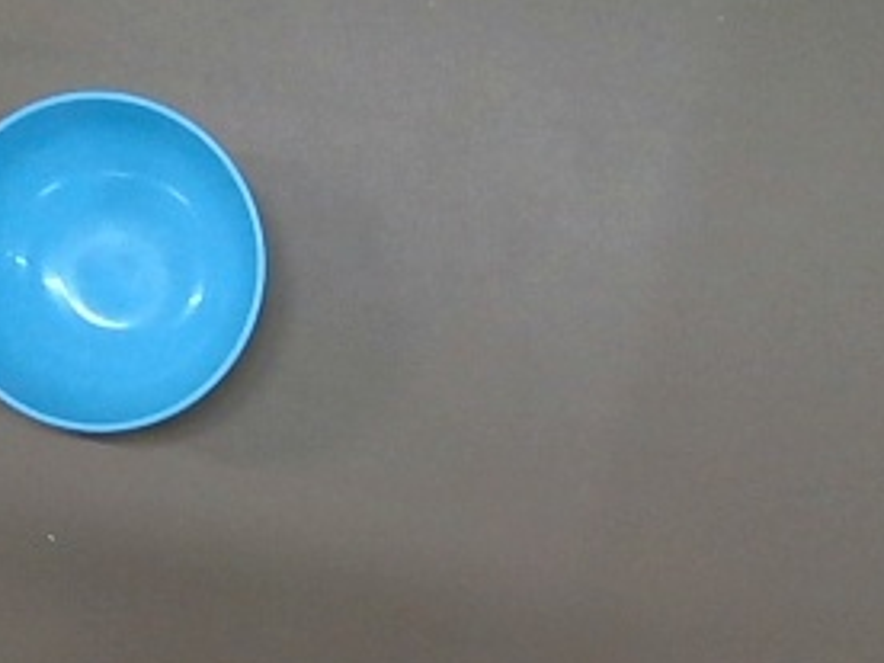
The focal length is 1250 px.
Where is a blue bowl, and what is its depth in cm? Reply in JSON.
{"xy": [100, 251], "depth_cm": 53.3}
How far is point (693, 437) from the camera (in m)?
0.543
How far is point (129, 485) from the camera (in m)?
0.555
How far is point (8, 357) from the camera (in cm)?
51.8
